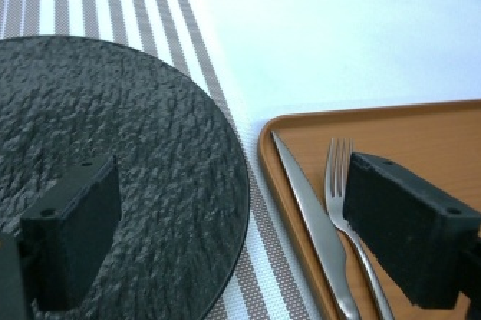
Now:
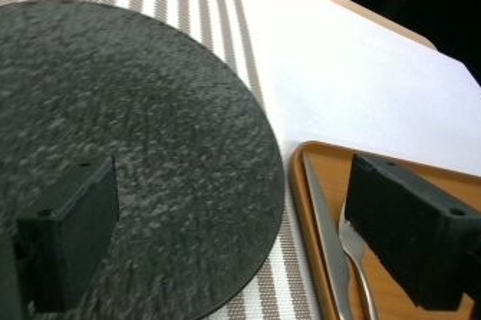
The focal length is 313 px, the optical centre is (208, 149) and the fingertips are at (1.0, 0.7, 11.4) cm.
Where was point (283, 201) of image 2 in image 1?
[250, 194]
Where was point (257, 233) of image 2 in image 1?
[223, 239]
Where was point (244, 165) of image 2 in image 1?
[201, 167]
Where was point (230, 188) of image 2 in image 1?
[188, 197]
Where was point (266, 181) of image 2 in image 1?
[227, 179]
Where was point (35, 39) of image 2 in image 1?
out of view
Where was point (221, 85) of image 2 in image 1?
[163, 85]
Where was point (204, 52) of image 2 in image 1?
[138, 55]
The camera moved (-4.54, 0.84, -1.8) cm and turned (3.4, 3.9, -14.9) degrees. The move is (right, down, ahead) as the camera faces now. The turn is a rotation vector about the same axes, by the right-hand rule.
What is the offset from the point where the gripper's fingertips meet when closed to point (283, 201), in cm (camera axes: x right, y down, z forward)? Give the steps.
Match in image 1: (250, 194)
Lens distortion: small
Without the rotation = (250, 194) rotated by (-3.4, -3.9, 14.9) degrees = (214, 219)
Disparity in x = 214 - 283 = -69 px
Pixels from centre = 214 - 208 = 6 px
Depth = (focal length * move right - pixels from centre * move ahead) / disparity = (313 * (-4.54) - 6 * (-1.8)) / (-69) = (-1421.02 - (-10.8)) / (-69) = -1410.22 / (-69) = 20.4 cm
Right of the camera = (x - centre x) * depth / focal length = (283 - 208) * 20.4 / 313 = 4.9 cm
Down from the camera = (y - centre y) * depth / focal length = (201 - 149) * 20.4 / 313 = 3.4 cm
Offset = (right, down, depth) - fingertips = (4.9, 3.4, 20.4) - (1.0, 0.7, 11.4) = (3.9, 2.7, 9.0) cm
Between the fingers? no
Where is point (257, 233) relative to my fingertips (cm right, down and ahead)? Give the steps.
Match in image 1: (223, 239)
Lens distortion: small
Without the rotation = (223, 239) rotated by (-3.4, -3.9, 14.9) degrees = (175, 258)
Disparity in x = 175 - 257 = -82 px
Pixels from centre = 175 - 208 = -33 px
Depth = (focal length * move right - pixels from centre * move ahead) / disparity = (313 * (-4.54) - (-33) * (-1.8)) / (-82) = (-1421.02 - 59.4) / (-82) = -1480.42 / (-82) = 18.1 cm
Right of the camera = (x - centre x) * depth / focal length = (257 - 208) * 18.1 / 313 = 2.8 cm
Down from the camera = (y - centre y) * depth / focal length = (233 - 149) * 18.1 / 313 = 4.9 cm
Offset = (right, down, depth) - fingertips = (2.8, 4.9, 18.1) - (1.0, 0.7, 11.4) = (1.8, 4.2, 6.7) cm
Between the fingers? no
